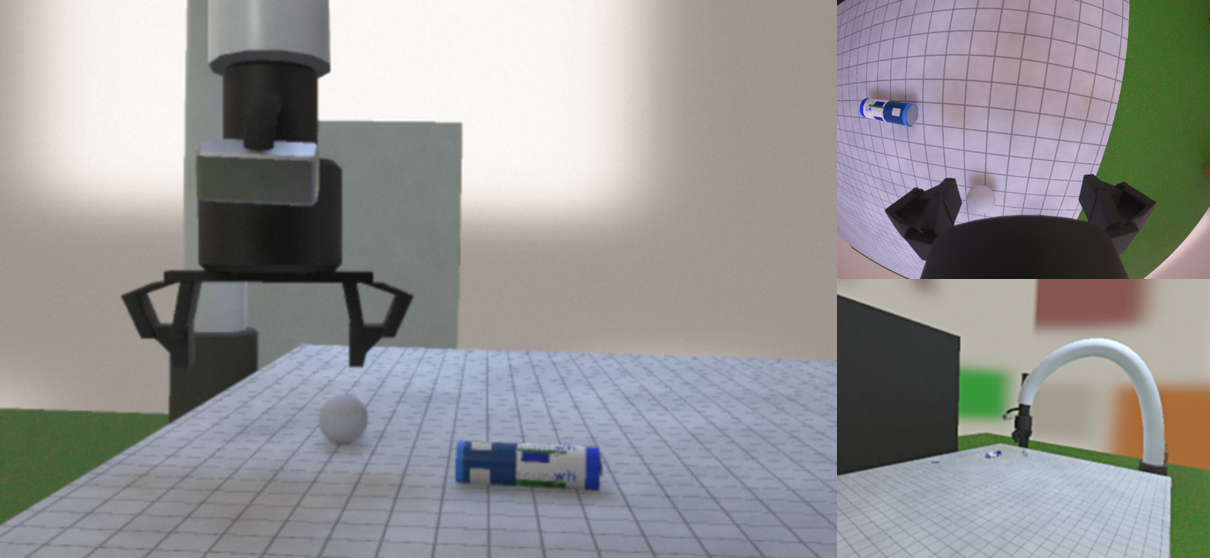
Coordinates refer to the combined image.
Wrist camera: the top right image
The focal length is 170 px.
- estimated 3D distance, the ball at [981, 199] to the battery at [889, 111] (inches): 4.6
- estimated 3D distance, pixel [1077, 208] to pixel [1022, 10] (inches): 8.4
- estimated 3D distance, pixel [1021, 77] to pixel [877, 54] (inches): 6.2
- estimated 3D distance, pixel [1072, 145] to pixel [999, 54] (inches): 4.1
